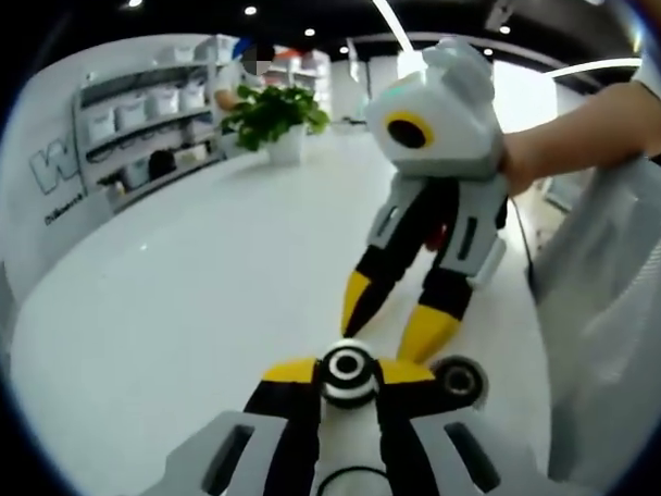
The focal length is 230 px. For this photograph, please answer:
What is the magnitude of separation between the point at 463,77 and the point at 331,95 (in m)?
5.045

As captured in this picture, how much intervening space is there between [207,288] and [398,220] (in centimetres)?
20.3

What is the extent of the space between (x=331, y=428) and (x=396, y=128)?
17.4cm

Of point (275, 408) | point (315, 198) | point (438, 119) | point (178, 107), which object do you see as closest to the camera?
point (275, 408)

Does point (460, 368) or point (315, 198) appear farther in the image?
point (315, 198)

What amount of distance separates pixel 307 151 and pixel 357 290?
916 mm

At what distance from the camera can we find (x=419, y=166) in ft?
0.446

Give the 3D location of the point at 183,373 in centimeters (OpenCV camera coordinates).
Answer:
(-11.7, 9.7, 13.4)

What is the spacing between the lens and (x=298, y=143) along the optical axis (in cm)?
70.1

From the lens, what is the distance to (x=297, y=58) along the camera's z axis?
2.625 meters

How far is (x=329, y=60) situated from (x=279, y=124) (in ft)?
16.305

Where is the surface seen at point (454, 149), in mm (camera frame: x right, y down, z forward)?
(67, -54, 104)

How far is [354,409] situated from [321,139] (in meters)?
1.473

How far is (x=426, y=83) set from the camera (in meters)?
0.088

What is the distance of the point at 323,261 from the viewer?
0.803ft

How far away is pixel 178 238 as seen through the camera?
13.35 inches

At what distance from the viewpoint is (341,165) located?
2.068 feet

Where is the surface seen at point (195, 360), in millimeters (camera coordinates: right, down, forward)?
(-109, 89, 146)

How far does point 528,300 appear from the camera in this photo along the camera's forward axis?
0.507ft

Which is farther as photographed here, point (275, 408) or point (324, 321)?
point (324, 321)

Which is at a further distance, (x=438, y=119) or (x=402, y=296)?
(x=402, y=296)

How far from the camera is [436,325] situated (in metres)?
0.108

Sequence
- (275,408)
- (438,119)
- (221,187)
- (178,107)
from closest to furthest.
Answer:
(275,408)
(438,119)
(221,187)
(178,107)
